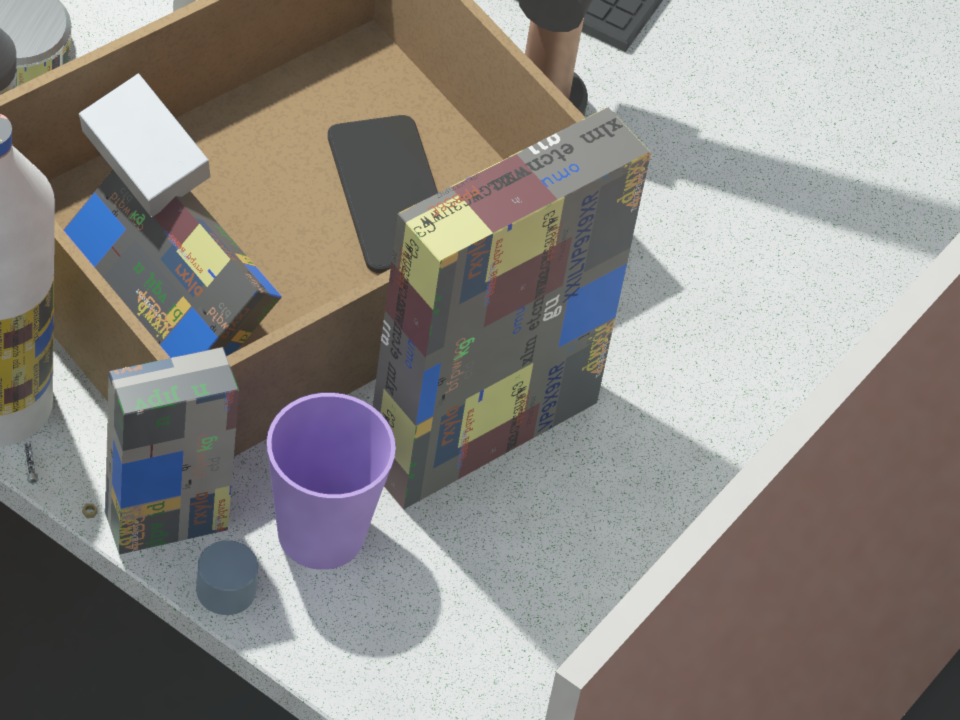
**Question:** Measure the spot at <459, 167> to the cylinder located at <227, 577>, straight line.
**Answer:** 0.45 meters.

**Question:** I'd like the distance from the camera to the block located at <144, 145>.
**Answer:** 2.66 meters.

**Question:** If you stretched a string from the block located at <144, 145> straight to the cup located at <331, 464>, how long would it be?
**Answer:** 0.28 meters.

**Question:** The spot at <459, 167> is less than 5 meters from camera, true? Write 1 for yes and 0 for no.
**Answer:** 1

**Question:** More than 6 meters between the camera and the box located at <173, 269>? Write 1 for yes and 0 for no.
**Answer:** 0

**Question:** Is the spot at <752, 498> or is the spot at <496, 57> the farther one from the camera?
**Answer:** The spot at <496, 57>.

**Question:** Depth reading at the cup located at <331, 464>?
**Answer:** 2.61 meters.

